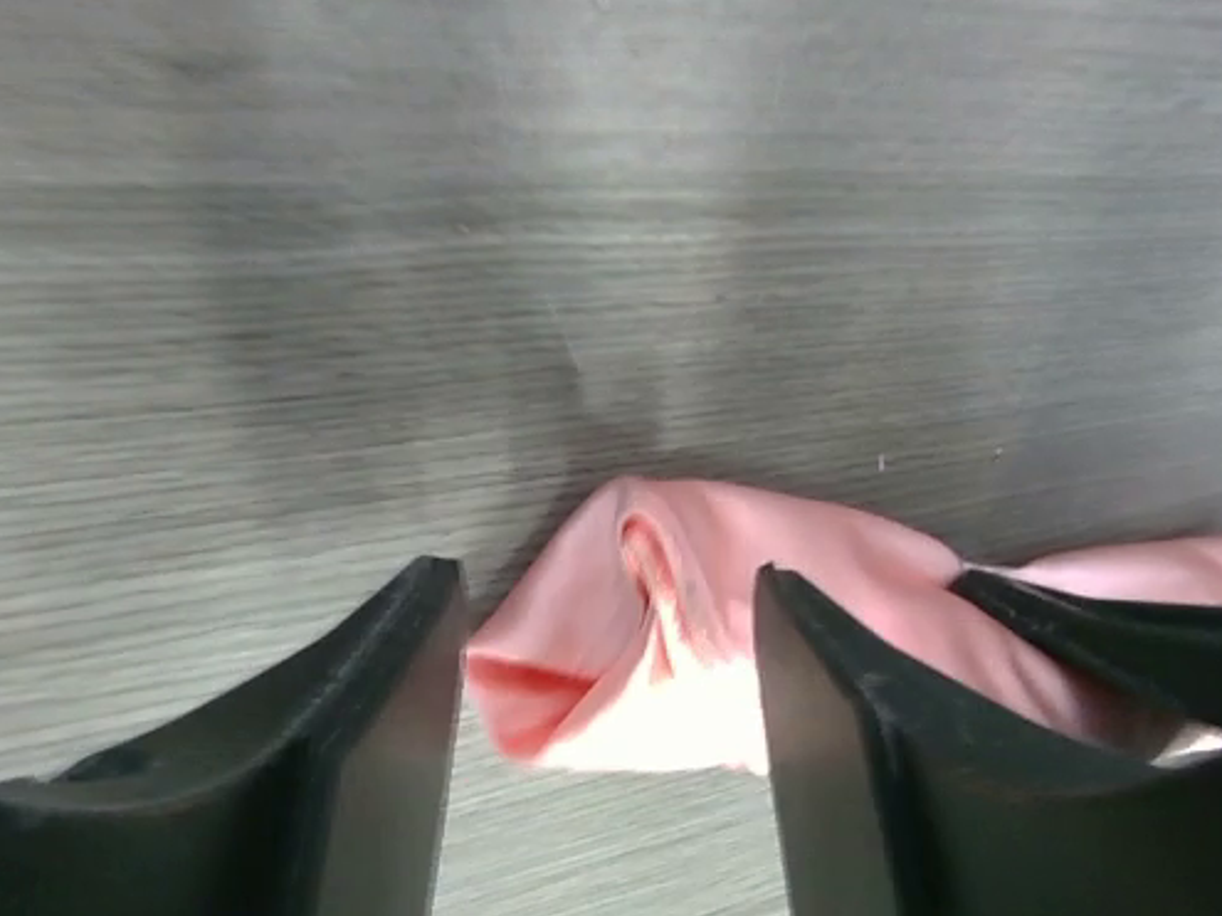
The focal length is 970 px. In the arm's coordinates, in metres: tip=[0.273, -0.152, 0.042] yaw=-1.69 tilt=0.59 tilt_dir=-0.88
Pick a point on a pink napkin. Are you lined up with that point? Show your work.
Pink napkin: at (613, 665)
Going straight down, the gripper lands at: (537, 499)
Error right in the picture ~ 0.006 m
Error up in the picture ~ -0.024 m
Picture right, in the arm's axes = (cos(yaw), sin(yaw)) = (cos(-1.69), sin(-1.69)) = (-0.119, -0.993)
Picture up, in the arm's axes = (-sin(yaw), cos(yaw)) = (0.993, -0.119)
Move = error right * picture right + error up * picture up = 0.006 * (-0.119, -0.993) + (-0.024) * (0.993, -0.119) = (-0.025, -0.003) m
Goal = tip + move = (0.273, -0.152) + (-0.025, -0.003) = (0.248, -0.155) m
Distance to move = sqrt((-0.025)**2 + (-0.003)**2) = 0.025 m
Lined up (within 0.02 m)? 0.025 >= 0.02, so no
